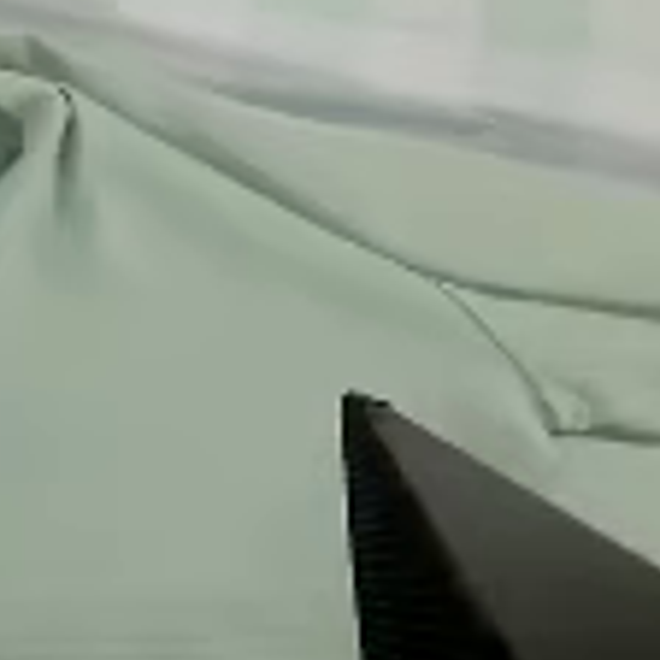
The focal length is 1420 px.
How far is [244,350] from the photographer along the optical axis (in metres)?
0.414

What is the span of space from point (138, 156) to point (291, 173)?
1.87 inches

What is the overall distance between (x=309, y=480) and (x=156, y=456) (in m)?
0.049

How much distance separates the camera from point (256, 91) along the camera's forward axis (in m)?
0.408

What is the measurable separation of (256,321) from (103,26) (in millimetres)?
96

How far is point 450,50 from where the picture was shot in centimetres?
43.2

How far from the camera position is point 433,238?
435mm

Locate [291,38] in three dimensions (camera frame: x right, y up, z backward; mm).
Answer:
(-11, 85, -410)

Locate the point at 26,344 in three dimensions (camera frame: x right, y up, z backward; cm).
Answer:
(-8.4, -0.4, -38.7)

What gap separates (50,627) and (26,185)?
0.124m

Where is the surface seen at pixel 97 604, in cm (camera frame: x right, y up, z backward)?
(-6.6, -7.8, -40.3)

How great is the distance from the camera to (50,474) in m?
0.394

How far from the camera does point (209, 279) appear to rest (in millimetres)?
408

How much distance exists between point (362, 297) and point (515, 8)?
101 mm

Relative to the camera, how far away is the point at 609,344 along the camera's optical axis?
1.514ft

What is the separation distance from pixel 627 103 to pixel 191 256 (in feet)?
0.503

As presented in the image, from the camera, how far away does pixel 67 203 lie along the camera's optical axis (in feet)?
1.268

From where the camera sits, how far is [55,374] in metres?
0.391
